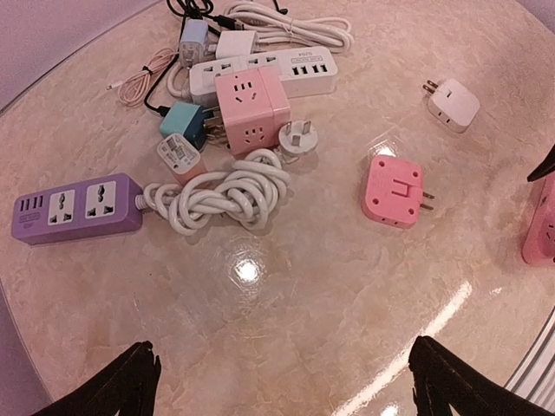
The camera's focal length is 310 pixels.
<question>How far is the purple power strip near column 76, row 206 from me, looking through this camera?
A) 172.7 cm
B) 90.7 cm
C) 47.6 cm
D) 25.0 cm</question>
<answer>D)</answer>
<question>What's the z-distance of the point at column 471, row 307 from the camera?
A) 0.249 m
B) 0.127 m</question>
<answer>A)</answer>
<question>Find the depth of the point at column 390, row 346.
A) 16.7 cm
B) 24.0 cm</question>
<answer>B)</answer>
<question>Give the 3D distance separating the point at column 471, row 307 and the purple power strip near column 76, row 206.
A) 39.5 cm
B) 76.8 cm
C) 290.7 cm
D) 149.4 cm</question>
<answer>A)</answer>
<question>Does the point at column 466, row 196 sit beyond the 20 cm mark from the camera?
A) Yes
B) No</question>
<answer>A)</answer>
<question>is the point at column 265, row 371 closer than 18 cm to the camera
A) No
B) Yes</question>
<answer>A)</answer>
